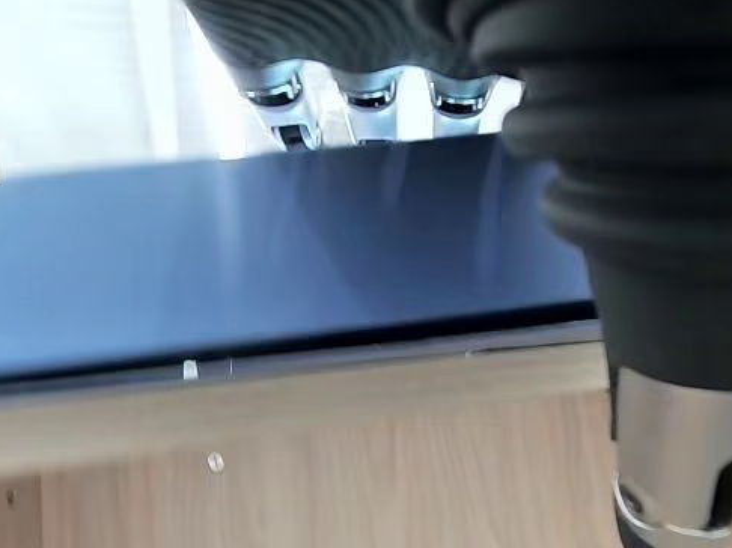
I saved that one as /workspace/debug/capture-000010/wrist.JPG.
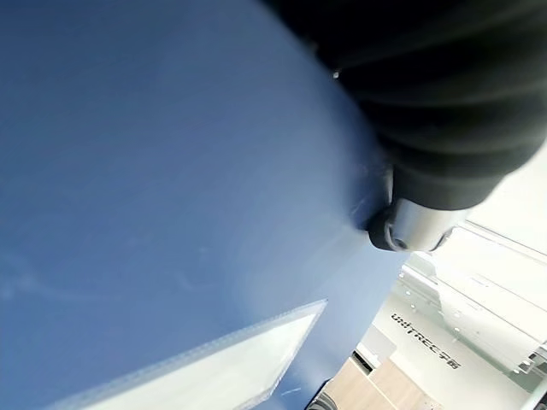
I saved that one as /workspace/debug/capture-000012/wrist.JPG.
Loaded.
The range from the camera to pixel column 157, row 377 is 78 mm.
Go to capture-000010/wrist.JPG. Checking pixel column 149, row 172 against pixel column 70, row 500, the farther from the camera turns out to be pixel column 70, row 500.
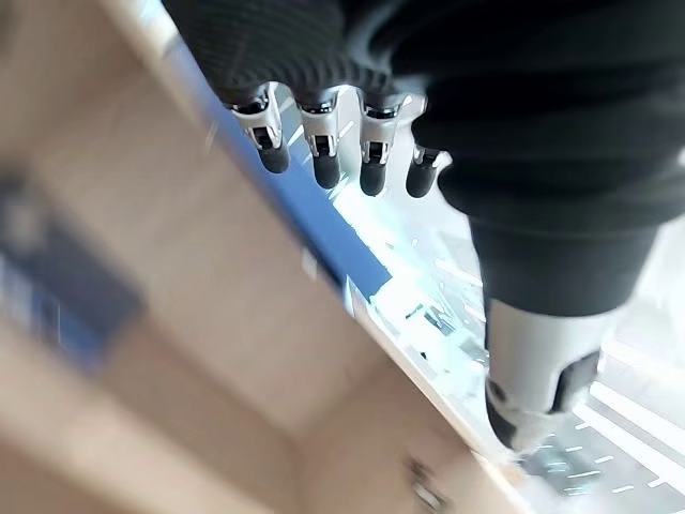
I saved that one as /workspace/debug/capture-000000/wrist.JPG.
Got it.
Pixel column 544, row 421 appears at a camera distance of 77 mm.
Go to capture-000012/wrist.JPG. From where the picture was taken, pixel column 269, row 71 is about 54 mm away.
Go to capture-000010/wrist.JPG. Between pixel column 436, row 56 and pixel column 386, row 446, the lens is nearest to pixel column 436, row 56.
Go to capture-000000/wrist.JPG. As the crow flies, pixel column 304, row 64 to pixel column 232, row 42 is 15 mm.
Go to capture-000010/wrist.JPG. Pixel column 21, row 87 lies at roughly 175 mm from the camera.
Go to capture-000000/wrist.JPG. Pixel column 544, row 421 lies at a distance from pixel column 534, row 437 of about 7 mm.
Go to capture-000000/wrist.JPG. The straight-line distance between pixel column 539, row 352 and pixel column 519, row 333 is 6 mm.
